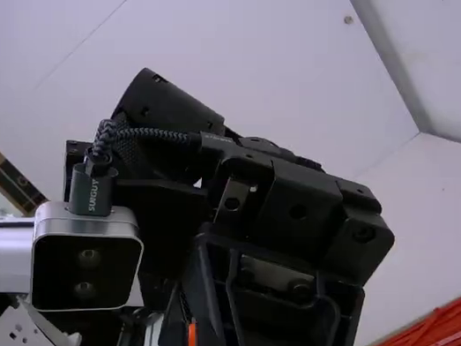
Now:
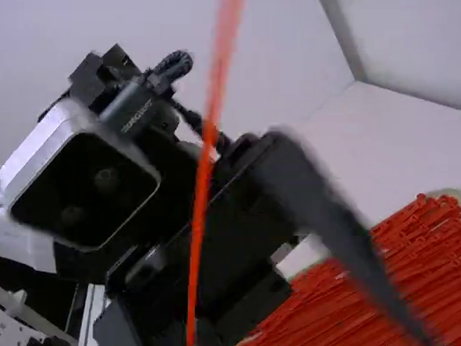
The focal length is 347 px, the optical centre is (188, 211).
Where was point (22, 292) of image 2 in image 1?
[77, 335]
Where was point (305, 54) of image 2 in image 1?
[366, 108]
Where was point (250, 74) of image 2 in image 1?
[310, 129]
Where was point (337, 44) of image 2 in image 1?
[399, 97]
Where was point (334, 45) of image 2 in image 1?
[396, 98]
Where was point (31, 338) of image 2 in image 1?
out of view
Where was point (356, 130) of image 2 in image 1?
[426, 185]
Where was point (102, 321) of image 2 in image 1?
moved
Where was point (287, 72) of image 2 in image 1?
[348, 126]
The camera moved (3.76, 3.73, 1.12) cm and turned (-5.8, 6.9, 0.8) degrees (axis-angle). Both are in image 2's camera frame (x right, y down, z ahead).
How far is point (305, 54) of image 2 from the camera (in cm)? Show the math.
Match in image 1: (366, 108)
Lens distortion: small
Corrected for the turn = (366, 108) rotated by (5.8, -6.9, -0.8) degrees = (320, 73)
Shift in y = 73 - 54 = 19 px
Pixels from centre = 73 - 211 = -138 px
Depth = (focal length * move down - pixels from centre * move ahead) / shift = (347 * 3.73 - (-138) * 1.12) / 19 = (1294.31 - (-154.56)) / 19 = 1448.87 / 19 = 76.3 cm
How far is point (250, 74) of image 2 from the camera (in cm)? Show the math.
Match in image 1: (310, 129)
Lens distortion: small
Corrected for the turn = (310, 129) rotated by (5.8, -6.9, -0.8) degrees = (266, 93)
Shift in y = 93 - 74 = 19 px
Pixels from centre = 93 - 211 = -118 px
Depth = (focal length * move down - pixels from centre * move ahead) / shift = (347 * 3.73 - (-118) * 1.12) / 19 = (1294.31 - (-132.16)) / 19 = 1426.47 / 19 = 75.1 cm
